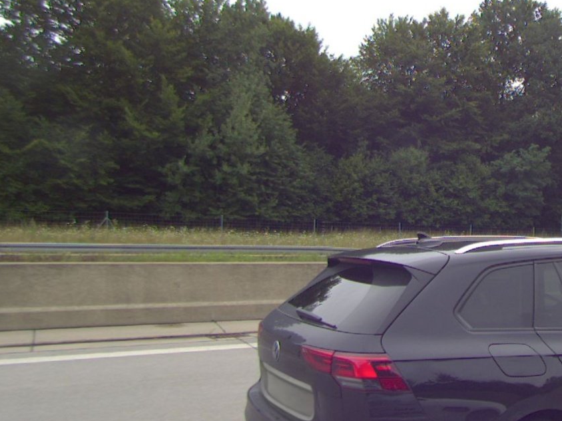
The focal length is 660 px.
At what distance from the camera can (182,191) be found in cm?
4596

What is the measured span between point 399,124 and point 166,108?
19354 mm

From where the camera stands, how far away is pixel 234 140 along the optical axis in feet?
148

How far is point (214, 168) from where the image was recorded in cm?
4445

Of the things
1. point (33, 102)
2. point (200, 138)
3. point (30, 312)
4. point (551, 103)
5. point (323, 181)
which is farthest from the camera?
point (551, 103)

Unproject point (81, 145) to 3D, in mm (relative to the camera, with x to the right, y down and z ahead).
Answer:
(-12828, -4076, 48065)

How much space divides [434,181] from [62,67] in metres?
27.5

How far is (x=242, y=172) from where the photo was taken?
44.8 m

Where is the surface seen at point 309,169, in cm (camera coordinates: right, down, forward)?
(224, -288, 4904)

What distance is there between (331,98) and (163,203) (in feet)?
53.1

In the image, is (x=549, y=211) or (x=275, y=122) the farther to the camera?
(x=549, y=211)

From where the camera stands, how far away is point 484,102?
5826cm

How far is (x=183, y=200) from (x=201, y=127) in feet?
18.7

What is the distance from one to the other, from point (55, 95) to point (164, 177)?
8307 mm

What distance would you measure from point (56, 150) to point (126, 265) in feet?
111

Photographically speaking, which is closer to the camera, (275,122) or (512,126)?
(275,122)

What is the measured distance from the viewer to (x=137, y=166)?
47.8 m

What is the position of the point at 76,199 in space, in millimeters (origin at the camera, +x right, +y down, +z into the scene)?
(-11857, -550, 43319)

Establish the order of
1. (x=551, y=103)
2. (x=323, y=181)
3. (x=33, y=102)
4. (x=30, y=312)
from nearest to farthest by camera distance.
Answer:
1. (x=30, y=312)
2. (x=33, y=102)
3. (x=323, y=181)
4. (x=551, y=103)

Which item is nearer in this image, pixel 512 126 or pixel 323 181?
pixel 323 181

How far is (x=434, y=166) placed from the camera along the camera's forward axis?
178 ft

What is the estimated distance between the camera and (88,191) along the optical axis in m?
44.4

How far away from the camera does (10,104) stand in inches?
1772
